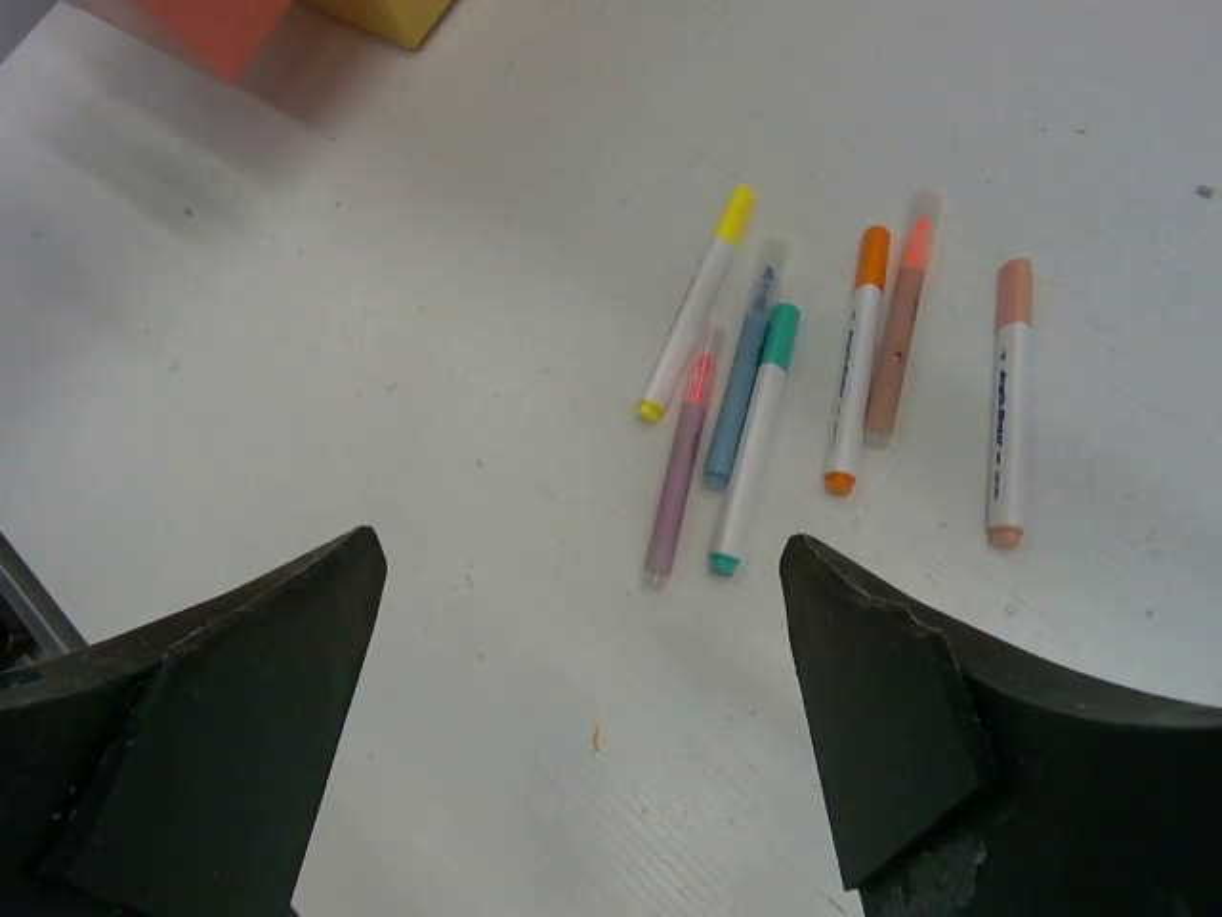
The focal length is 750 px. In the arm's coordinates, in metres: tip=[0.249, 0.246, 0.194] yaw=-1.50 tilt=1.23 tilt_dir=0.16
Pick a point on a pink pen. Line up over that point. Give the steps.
Pink pen: pixel (659, 562)
Going straight down, the gripper lands at: (700, 644)
Error right in the picture ≈ -0.015 m
Error up in the picture ≈ 0.033 m
Picture right, in the arm's axes = (cos(yaw), sin(yaw)) = (cos(-1.50), sin(-1.50)) = (0.071, -0.997)
Picture up, in the arm's axes = (-sin(yaw), cos(yaw)) = (0.997, 0.071)
Move = error right × picture right + error up × picture up = -0.015 × (0.071, -0.997) + 0.033 × (0.997, 0.071) = (0.032, 0.017) m
Goal = tip + move = (0.249, 0.246) + (0.032, 0.017) = (0.281, 0.263) m
Distance to move = √(0.032² + 0.017²) = 0.036 m
Already lined up (within 0.02 m)? 0.036 ≥ 0.02, so no
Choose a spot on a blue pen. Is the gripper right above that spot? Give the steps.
Blue pen: pixel (722, 447)
Going straight down, the gripper lands at: (700, 644)
Error right in the picture ≈ 0.014 m
Error up in the picture ≈ 0.081 m
Picture right, in the arm's axes = (cos(yaw), sin(yaw)) = (cos(-1.50), sin(-1.50)) = (0.071, -0.997)
Picture up, in the arm's axes = (-sin(yaw), cos(yaw)) = (0.997, 0.071)
Move = error right × picture right + error up × picture up = 0.014 × (0.071, -0.997) + 0.081 × (0.997, 0.071) = (0.082, -0.008) m
Goal = tip + move = (0.249, 0.246) + (0.082, -0.008) = (0.331, 0.238) m
Distance to move = √(0.082² + (-0.008)²) = 0.082 m
Lined up (within 0.02 m)? 0.082 ≥ 0.02, so no
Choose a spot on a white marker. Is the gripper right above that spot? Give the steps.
White marker: pixel (701, 291)
Going straight down, the gripper lands at: (700, 644)
Error right in the picture ≈ 0.007 m
Error up in the picture ≈ 0.161 m
Picture right, in the arm's axes = (cos(yaw), sin(yaw)) = (cos(-1.50), sin(-1.50)) = (0.071, -0.997)
Picture up, in the arm's axes = (-sin(yaw), cos(yaw)) = (0.997, 0.071)
Move = error right × picture right + error up × picture up = 0.007 × (0.071, -0.997) + 0.161 × (0.997, 0.071) = (0.161, 0.004) m
Goal = tip + move = (0.249, 0.246) + (0.161, 0.004) = (0.410, 0.250) m
Distance to move = √(0.161² + 0.004²) = 0.161 m
Lined up (within 0.02 m)? 0.161 ≥ 0.02, so no
